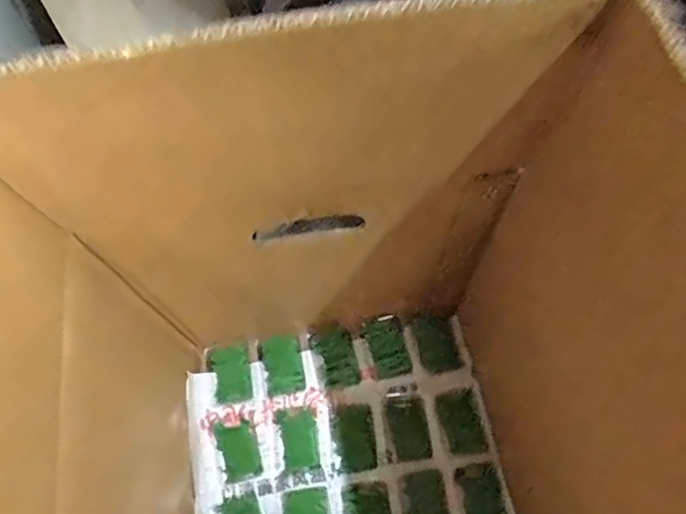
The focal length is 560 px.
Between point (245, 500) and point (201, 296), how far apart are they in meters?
0.216

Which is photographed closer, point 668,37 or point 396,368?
point 668,37

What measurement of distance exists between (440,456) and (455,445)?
2.0cm

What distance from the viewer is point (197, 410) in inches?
23.48

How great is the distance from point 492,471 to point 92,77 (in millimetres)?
513

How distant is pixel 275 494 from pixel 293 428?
66 mm

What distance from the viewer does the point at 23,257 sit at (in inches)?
12.06

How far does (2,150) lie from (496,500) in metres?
0.522

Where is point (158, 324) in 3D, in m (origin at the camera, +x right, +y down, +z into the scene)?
(-0.170, 0.062, 0.513)

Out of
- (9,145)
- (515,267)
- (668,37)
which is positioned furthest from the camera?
(515,267)

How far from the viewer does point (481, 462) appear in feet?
1.867

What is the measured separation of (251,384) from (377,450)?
0.151 meters

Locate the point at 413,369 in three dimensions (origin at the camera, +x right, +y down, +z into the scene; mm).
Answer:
(76, 122, 606)

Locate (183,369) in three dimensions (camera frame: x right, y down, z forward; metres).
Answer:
(-0.164, 0.116, 0.574)

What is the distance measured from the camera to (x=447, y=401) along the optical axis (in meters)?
0.592

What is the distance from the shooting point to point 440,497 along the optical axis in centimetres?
56.2

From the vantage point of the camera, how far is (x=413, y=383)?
60.3cm

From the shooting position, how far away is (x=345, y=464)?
1.877 feet

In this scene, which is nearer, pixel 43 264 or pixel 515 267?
pixel 43 264

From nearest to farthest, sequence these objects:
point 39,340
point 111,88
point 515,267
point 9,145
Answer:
point 111,88 < point 9,145 < point 39,340 < point 515,267

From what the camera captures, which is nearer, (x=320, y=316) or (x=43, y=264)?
(x=43, y=264)

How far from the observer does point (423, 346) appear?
0.608 m

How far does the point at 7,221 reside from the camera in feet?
0.969
